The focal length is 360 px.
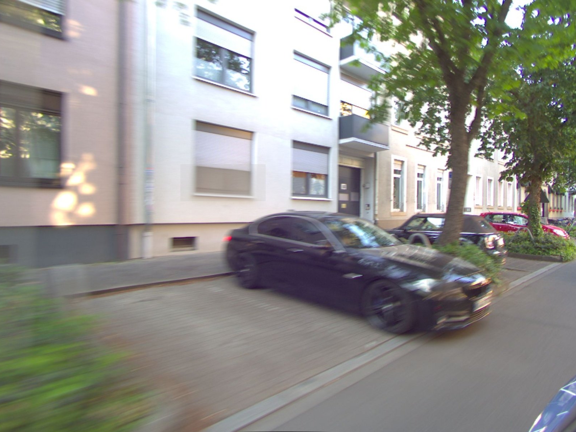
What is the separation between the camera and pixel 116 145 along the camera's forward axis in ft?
26.8

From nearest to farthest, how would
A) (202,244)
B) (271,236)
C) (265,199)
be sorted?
(271,236), (202,244), (265,199)

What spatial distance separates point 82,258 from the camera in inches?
306

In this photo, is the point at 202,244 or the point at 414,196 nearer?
the point at 202,244

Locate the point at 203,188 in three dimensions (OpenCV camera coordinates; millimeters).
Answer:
(-2354, -733, 9933)

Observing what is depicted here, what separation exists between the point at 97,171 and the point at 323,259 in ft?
18.5

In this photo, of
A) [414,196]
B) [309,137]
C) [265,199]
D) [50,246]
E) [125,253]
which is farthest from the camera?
[414,196]

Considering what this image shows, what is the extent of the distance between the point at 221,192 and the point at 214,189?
25 cm

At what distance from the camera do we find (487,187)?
84.7ft

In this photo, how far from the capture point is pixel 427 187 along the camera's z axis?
19.5m

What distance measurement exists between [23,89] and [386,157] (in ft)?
51.5

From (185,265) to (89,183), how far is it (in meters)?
2.71

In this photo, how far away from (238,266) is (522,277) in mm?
6417

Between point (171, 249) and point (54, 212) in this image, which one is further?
point (171, 249)

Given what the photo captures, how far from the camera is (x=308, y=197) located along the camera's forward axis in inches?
497

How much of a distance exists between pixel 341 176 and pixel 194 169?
7.24m

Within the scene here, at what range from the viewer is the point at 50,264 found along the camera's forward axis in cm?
736

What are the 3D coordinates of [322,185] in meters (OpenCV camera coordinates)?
(1.30, -1.10, 13.57)

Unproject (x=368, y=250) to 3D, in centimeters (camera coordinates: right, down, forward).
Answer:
(108, 44, 483)

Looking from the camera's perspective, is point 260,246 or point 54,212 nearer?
point 260,246

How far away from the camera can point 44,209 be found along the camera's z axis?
23.8ft

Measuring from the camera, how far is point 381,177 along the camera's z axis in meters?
16.2

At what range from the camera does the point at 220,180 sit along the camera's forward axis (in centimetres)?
1029
